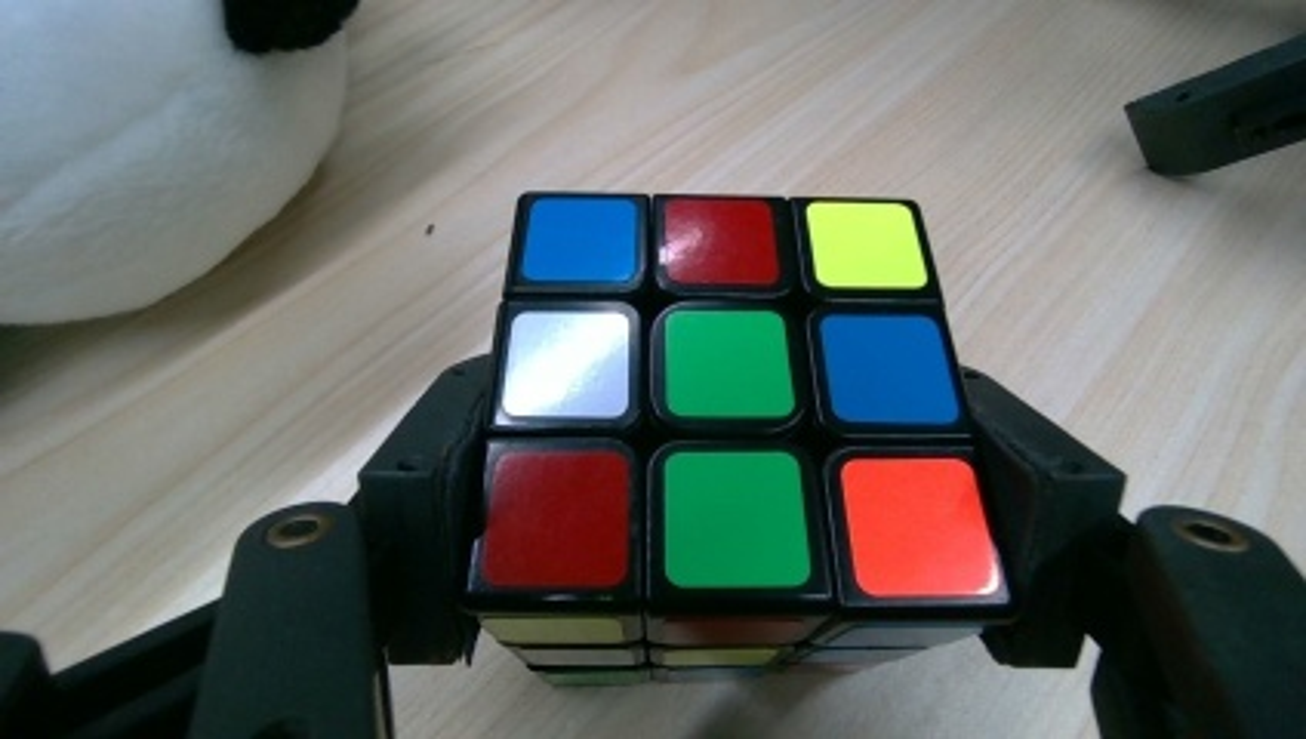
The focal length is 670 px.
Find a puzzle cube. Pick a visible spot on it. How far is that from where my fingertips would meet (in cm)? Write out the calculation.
Where the fingertips would meet: pixel (709, 414), depth ≈ 11.4 cm
Puzzle cube: pixel (731, 404), depth ≈ 6.9 cm
Ahead = object depth − fingertip depth = 6.9 − 11.4 = -4.5 cm
Right of the fingertips ≈ -0.2 cm
Down from the fingertips ≈ -0.4 cm
Distance = √(ahead² + right² + down²) = √((-4.5)² + (-0.2)² + (-0.4)²) = 4.5 cm
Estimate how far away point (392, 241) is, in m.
0.162
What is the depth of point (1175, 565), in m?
0.056
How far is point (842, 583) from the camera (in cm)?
6.0
